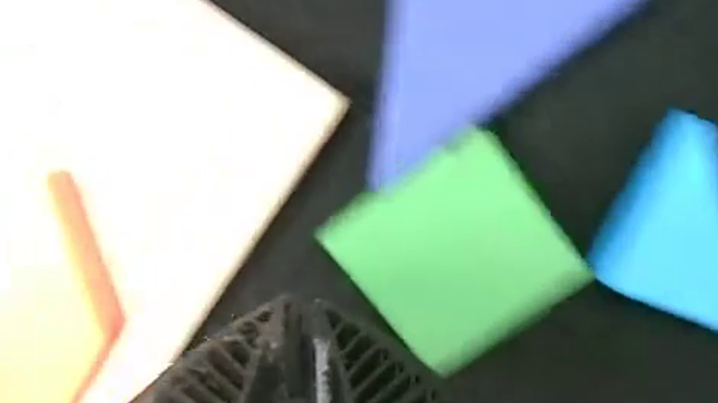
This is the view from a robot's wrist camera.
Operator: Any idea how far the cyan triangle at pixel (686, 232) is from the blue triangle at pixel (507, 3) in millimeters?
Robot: around 54 millimetres
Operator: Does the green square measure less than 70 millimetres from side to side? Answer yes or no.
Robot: yes
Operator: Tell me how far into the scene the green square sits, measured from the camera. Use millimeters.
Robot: around 134 millimetres
